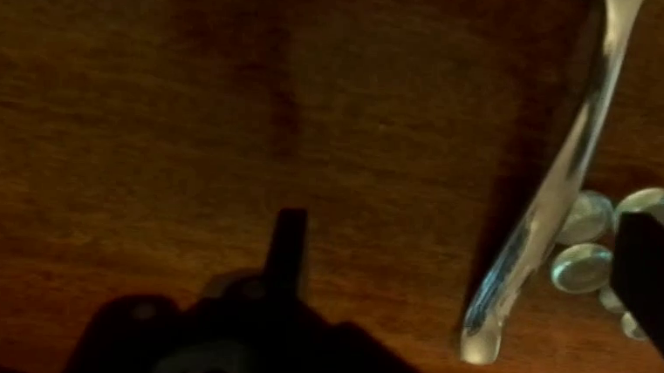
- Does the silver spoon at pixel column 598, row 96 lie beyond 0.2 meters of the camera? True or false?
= false
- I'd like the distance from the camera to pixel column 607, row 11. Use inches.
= 5.6
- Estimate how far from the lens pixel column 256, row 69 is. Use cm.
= 15.0
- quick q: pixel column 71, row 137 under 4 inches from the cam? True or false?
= false
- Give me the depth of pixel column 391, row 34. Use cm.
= 14.7
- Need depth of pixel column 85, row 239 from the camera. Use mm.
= 182
